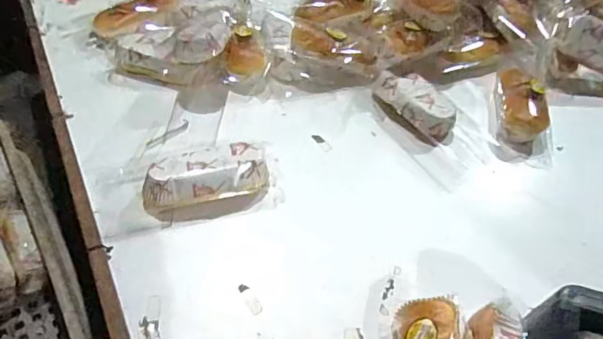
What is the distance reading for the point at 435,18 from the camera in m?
0.73

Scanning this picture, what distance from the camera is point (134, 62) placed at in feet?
2.34

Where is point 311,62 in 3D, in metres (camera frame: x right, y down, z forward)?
(0.017, -0.169, 0.742)

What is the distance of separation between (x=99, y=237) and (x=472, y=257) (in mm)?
442

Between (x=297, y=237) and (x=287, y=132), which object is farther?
(x=287, y=132)

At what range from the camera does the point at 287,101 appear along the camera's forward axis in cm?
72.1

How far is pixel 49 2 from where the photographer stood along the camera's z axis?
851 mm

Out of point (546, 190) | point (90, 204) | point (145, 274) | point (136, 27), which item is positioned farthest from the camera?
point (136, 27)

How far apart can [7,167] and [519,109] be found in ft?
2.58

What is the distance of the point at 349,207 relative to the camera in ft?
1.96

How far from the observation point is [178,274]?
51.9 cm

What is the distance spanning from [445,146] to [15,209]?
0.64 meters

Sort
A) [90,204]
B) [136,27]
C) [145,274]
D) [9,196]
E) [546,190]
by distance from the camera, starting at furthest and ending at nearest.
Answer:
1. [136,27]
2. [9,196]
3. [546,190]
4. [90,204]
5. [145,274]

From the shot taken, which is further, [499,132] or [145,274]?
[499,132]

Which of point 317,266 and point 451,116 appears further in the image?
point 451,116

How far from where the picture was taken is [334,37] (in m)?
0.74

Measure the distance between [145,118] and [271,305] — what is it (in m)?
0.34

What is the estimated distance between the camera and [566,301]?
16.58 inches

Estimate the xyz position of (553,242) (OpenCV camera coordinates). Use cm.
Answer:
(31.7, 9.2, 58.9)

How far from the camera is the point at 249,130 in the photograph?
673mm

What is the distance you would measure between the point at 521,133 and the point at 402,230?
0.25 metres

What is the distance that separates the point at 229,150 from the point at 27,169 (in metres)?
0.37

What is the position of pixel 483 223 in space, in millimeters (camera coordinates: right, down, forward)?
(235, 70, 604)
